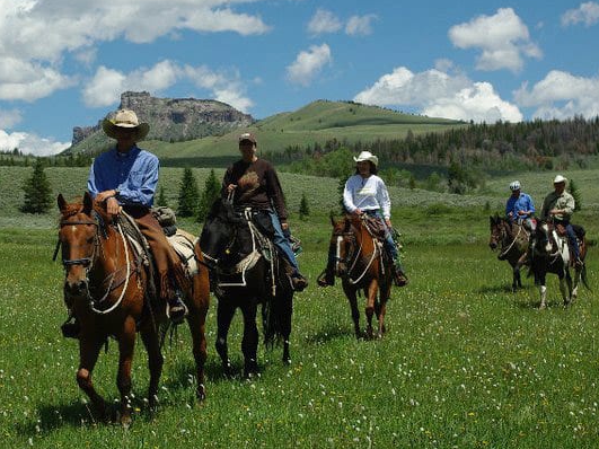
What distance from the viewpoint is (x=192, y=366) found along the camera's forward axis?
12115mm

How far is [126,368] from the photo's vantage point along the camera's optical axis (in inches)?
329

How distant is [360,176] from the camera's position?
577 inches

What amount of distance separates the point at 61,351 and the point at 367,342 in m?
5.61

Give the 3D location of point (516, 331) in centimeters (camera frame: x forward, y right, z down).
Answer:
(1456, 438, 215)

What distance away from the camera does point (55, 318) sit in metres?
16.9

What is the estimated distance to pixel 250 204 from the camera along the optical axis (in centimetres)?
1155

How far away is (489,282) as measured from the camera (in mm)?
25334

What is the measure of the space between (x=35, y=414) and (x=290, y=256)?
4.66 m

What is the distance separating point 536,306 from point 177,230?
470 inches

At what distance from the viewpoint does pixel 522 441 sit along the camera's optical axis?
7.26m

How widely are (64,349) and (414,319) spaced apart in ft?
24.9

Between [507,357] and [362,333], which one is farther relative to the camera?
[362,333]

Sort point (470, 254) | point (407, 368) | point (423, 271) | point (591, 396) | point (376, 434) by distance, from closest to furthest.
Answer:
point (376, 434) < point (591, 396) < point (407, 368) < point (423, 271) < point (470, 254)

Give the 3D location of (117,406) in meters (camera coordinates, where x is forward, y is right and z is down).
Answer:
(9.48, -2.40, 2.40)

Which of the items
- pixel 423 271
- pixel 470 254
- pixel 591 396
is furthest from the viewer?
pixel 470 254

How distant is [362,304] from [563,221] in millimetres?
6177

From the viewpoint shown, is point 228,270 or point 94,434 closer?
point 94,434

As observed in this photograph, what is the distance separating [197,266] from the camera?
10349mm

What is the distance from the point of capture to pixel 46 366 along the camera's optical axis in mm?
11827

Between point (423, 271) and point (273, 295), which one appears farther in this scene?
point (423, 271)

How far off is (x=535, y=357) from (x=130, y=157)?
7200mm

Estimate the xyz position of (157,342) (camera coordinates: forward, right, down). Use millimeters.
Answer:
(8983, -1781, 1476)
